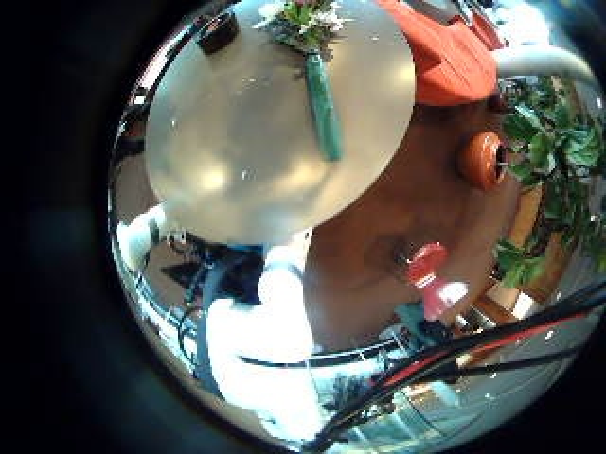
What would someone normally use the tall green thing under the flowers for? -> Holding cut flowers
Roughly how far is the spot at pixel (444,114) from the spot at pixel (459,174) in the actual scene? Give it in feet. -> about 2.6 feet
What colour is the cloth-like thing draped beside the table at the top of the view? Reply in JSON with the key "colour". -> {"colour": "orange"}
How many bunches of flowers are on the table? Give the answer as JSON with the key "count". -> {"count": 1}
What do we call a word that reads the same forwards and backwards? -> A word that reads the same in both directions is called a palindrome.
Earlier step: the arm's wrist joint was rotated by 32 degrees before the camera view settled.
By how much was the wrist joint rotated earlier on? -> The wrist joint was rotated by 32 degrees.
